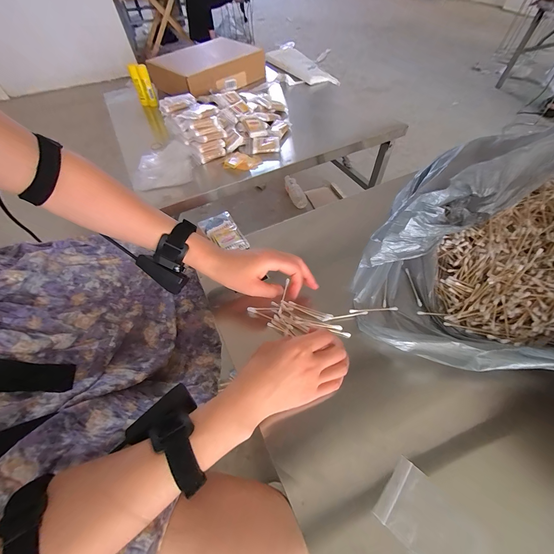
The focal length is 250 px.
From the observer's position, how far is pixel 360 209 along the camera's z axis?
1024 millimetres

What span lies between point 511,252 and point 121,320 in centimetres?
63.5

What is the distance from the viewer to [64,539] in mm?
179

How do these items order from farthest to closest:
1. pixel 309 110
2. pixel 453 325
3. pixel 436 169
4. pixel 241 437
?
pixel 309 110
pixel 436 169
pixel 453 325
pixel 241 437

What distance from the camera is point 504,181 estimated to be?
0.372m

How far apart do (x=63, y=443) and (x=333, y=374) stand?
29.9 cm

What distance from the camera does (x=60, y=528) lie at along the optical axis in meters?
0.181

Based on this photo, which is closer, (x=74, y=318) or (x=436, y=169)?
(x=74, y=318)

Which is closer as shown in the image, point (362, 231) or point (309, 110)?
point (309, 110)

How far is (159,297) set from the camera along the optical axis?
0.468m

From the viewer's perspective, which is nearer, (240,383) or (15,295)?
(240,383)

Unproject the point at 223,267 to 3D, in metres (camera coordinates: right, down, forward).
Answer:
(-0.070, -0.013, 0.332)

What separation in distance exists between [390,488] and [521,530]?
14.9 cm

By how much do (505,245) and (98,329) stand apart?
25.70 inches

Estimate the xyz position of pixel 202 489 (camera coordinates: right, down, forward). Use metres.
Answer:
(-0.076, 0.218, 0.259)

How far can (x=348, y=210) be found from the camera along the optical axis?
1057 mm

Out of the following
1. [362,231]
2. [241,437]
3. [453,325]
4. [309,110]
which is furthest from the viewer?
[362,231]

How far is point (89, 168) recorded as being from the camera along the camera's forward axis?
299 millimetres

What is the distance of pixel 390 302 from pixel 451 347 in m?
0.097

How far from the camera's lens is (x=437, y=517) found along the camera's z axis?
0.260 meters

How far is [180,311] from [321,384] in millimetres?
314

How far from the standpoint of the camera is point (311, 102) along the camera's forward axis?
946 mm

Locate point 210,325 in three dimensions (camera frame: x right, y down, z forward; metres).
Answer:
(-0.125, 0.090, 0.472)
